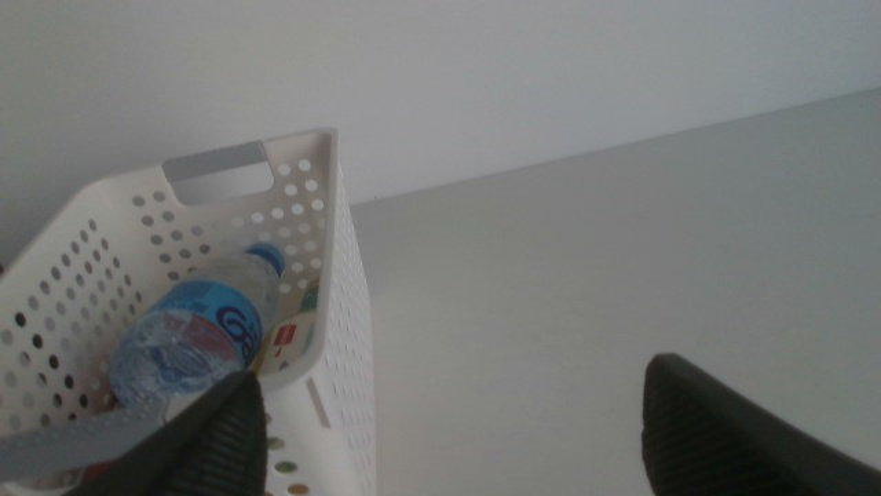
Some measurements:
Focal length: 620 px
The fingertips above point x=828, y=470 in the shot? Yes
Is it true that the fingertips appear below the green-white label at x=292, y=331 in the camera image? Yes
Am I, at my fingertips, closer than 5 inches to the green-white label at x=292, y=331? No
